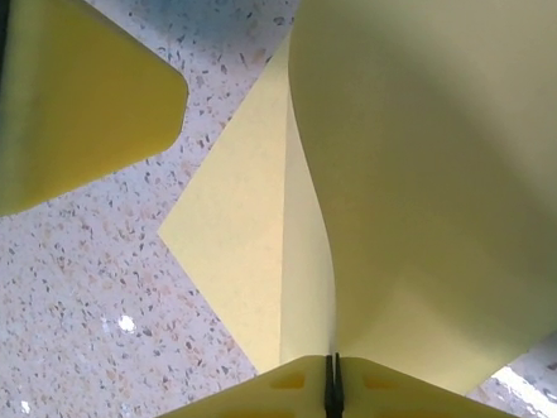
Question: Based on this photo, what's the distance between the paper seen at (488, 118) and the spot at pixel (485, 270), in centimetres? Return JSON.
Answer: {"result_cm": 3.4}

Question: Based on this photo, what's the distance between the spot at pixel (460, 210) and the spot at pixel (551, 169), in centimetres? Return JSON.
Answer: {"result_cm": 2.1}

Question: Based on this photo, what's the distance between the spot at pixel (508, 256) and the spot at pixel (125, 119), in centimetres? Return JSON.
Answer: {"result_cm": 8.3}

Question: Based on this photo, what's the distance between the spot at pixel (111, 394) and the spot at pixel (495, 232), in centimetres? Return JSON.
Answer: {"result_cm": 16.5}

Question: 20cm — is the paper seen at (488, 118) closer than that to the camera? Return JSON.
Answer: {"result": true}

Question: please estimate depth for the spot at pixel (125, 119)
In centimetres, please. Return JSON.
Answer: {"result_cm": 8.9}

